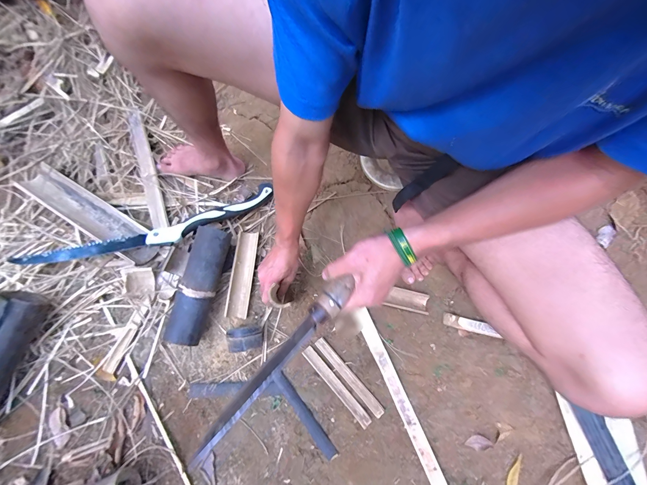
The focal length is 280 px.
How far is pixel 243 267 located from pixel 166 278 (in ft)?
0.639

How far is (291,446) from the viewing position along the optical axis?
0.646 metres

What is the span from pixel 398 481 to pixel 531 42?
0.809m

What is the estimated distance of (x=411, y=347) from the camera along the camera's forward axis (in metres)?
0.701

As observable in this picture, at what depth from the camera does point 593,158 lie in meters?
0.293

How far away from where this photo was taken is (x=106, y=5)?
31.0 cm

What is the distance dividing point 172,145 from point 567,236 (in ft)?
2.991

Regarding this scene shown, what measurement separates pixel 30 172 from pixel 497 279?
3.614 feet

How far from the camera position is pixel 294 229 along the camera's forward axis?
21.27 inches

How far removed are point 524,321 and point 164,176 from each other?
2.814 feet

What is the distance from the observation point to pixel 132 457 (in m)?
0.638

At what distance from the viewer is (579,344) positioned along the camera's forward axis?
0.311 m

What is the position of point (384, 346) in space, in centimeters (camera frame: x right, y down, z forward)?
(14.8, 25.5, 69.0)

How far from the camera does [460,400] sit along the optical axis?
2.231ft

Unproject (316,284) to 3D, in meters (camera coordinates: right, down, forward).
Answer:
(-0.018, 0.110, 0.745)

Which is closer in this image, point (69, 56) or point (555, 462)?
point (555, 462)

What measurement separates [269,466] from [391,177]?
29.79 inches

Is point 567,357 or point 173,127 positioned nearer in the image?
point 567,357

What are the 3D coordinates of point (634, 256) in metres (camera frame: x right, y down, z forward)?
(0.819, 0.036, 0.745)

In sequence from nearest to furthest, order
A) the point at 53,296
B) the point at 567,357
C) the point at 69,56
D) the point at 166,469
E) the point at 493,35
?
the point at 493,35 → the point at 567,357 → the point at 166,469 → the point at 53,296 → the point at 69,56

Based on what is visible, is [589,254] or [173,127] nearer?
[589,254]

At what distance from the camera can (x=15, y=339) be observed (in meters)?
0.605

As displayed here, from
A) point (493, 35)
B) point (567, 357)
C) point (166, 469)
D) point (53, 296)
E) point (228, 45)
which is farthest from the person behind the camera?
point (53, 296)
